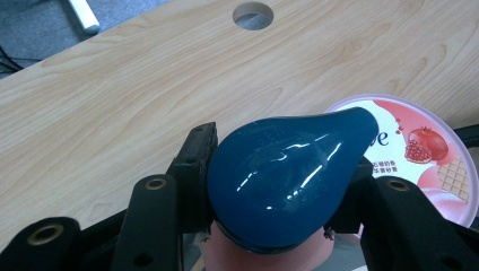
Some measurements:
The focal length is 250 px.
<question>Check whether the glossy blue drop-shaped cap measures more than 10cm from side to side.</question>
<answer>No</answer>
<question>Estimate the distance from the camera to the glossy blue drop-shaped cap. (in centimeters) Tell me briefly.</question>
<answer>Depth: 7.4cm.</answer>
